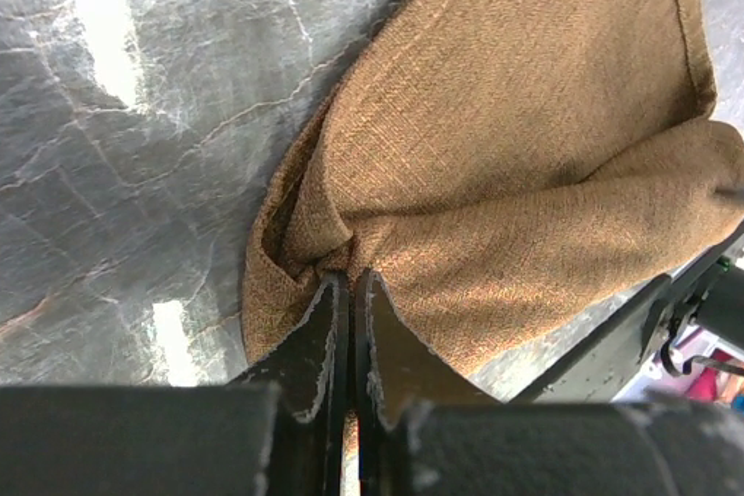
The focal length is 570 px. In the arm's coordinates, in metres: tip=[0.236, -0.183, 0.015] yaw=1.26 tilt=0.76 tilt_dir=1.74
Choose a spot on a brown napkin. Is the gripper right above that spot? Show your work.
Brown napkin: pixel (515, 155)
Where the gripper would land: (325, 263)
Error right in the image ≈ 0.078 m
Error up in the image ≈ 0.009 m
Image right, in the arm's axes = (cos(yaw), sin(yaw)) = (cos(1.26), sin(1.26)) = (0.306, 0.952)
Image up, in the arm's axes = (-sin(yaw), cos(yaw)) = (-0.952, 0.306)
Move = error right × image right + error up × image up = 0.078 × (0.306, 0.952) + 0.009 × (-0.952, 0.306) = (0.015, 0.077) m
New position = tip + move = (0.236, -0.183) + (0.015, 0.077) = (0.251, -0.106) m
Length of the move = √(0.015² + 0.077²) = 0.078 m
Lined up (within 0.02 m)? 0.078 ≥ 0.02, so no
